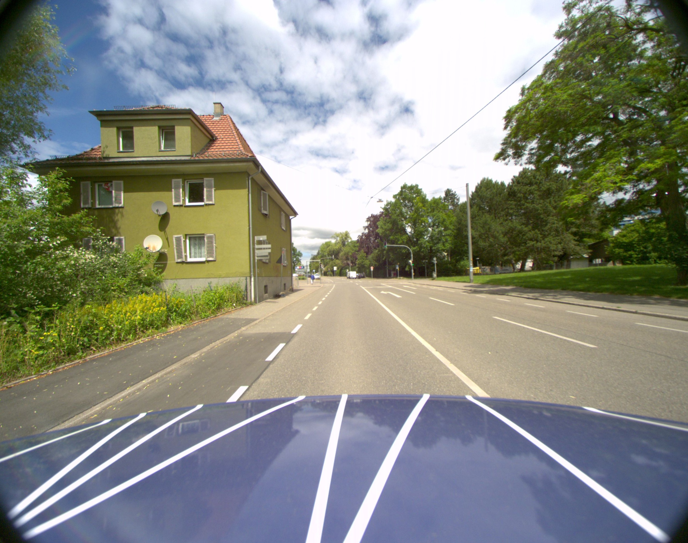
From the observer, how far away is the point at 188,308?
7.74m

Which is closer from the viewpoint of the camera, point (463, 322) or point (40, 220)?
point (40, 220)

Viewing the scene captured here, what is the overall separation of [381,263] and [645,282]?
44334 mm

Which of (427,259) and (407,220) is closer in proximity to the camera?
(407,220)

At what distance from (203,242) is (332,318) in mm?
7562

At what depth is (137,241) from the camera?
11.7 metres

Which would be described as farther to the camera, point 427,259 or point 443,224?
point 427,259

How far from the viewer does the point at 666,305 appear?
29.1ft

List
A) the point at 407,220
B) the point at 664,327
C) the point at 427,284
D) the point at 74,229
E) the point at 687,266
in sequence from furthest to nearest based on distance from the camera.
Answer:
the point at 407,220 > the point at 427,284 > the point at 687,266 > the point at 664,327 > the point at 74,229

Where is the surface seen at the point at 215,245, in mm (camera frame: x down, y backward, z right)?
(-1401, -11667, -6258)

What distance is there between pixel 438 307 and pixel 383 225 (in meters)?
40.7

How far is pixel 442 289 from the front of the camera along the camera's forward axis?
20.8 metres

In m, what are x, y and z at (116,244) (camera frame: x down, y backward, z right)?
(-1.45, -11.62, -11.03)

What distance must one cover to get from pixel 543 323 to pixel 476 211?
35.2 meters

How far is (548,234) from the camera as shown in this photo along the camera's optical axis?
33.2 metres

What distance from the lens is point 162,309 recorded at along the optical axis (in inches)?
274

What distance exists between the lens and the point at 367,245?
245ft

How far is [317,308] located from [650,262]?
3163 cm

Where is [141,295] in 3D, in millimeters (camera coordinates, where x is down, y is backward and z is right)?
(779, -8765, -7407)

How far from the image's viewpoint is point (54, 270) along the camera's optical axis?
4870 millimetres

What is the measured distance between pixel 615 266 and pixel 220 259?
34526 mm

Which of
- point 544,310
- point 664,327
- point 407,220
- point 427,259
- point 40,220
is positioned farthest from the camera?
point 427,259

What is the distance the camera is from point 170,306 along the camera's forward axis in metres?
7.14
